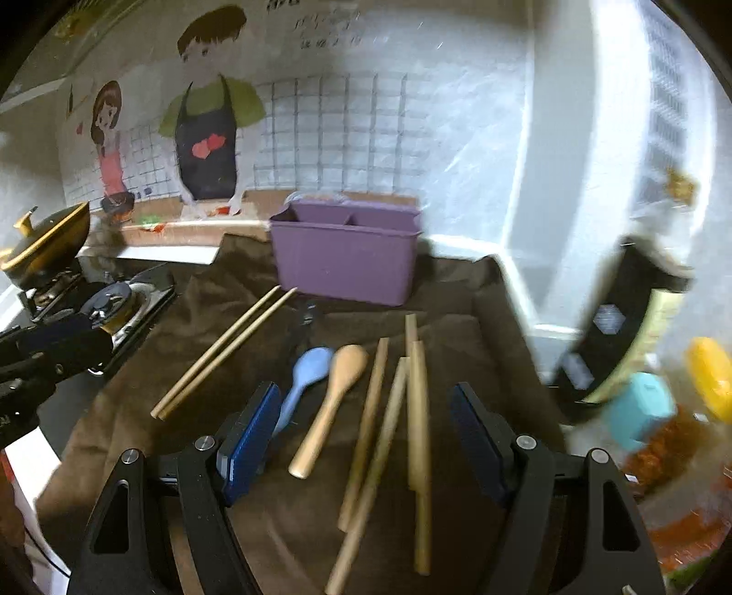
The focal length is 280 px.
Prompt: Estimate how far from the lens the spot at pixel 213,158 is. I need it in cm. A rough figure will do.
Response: 42 cm

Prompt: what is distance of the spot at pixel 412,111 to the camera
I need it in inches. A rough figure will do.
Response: 13 in

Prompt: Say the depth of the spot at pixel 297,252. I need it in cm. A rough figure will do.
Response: 34 cm

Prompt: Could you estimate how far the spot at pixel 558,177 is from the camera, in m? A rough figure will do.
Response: 0.22 m

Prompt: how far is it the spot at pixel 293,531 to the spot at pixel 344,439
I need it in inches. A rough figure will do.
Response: 4 in

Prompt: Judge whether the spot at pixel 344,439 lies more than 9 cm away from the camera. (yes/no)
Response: yes

